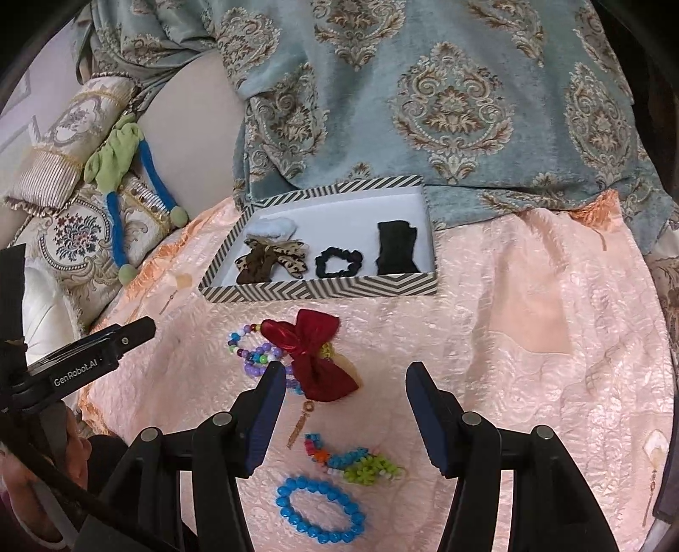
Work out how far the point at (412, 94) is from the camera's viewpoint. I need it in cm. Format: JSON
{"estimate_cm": 32.8}
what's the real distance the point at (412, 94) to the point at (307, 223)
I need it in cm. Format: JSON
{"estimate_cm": 30.0}
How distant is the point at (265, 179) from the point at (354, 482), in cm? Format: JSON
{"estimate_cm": 54.1}
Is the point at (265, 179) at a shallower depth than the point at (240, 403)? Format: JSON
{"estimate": false}
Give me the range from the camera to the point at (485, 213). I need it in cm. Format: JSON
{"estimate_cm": 32.9}
